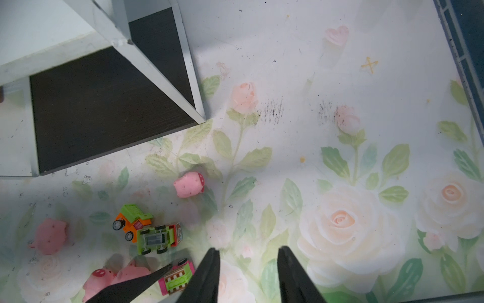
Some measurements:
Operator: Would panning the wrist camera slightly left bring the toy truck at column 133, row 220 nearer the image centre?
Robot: yes
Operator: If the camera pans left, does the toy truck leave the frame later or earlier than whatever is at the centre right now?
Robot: later
